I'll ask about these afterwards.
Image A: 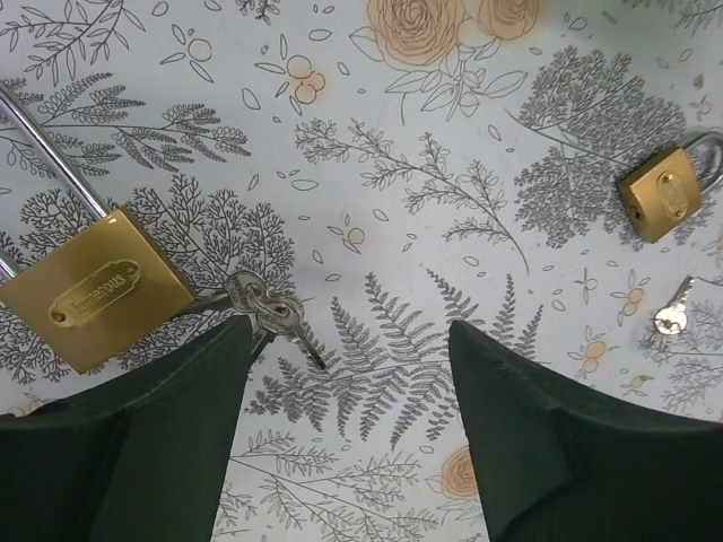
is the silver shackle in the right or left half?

left

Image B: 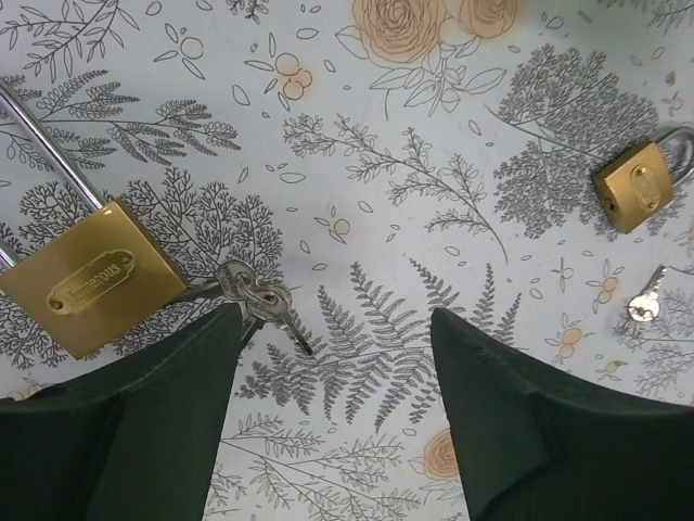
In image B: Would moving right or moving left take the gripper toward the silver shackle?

left

